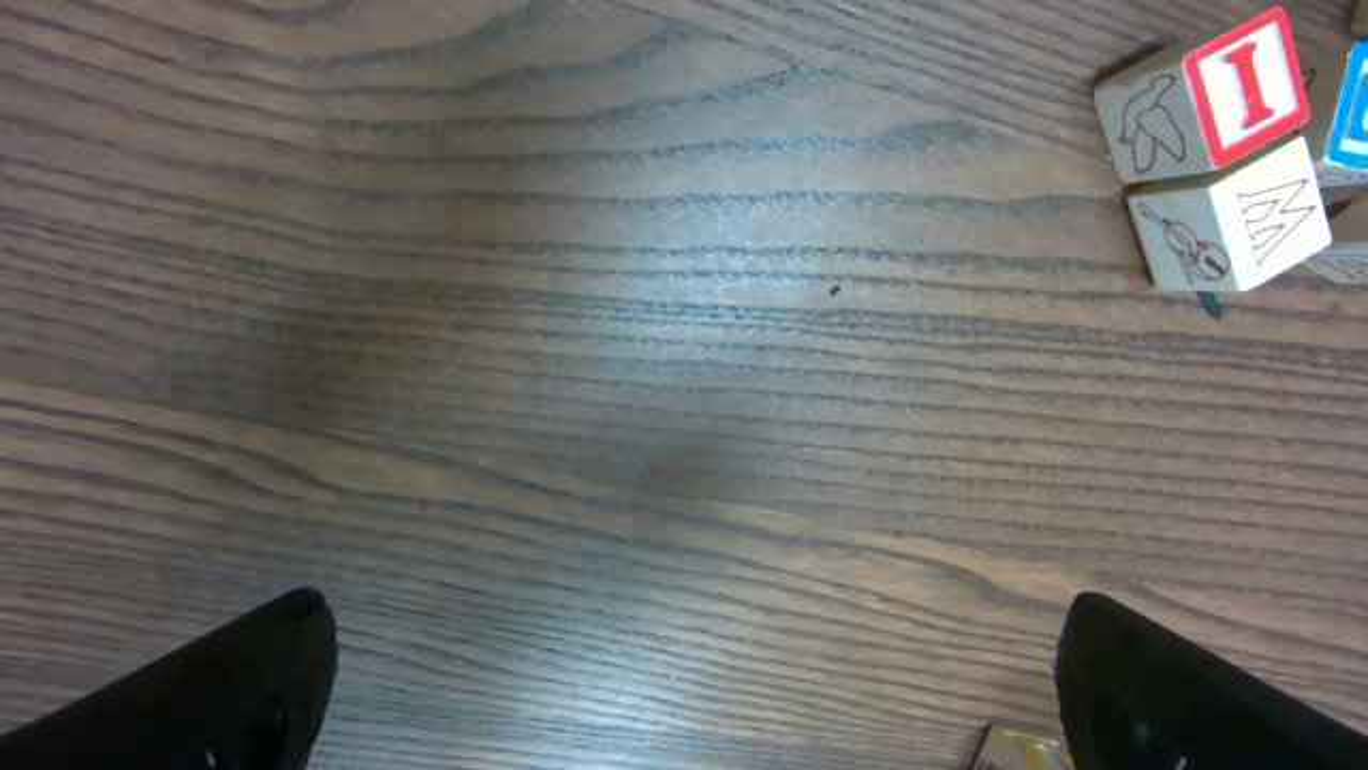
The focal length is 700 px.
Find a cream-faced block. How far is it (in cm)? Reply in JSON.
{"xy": [1232, 225], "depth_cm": 17.7}
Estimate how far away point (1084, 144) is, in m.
0.20
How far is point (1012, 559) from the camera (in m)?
0.22
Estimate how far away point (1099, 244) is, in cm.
20.5
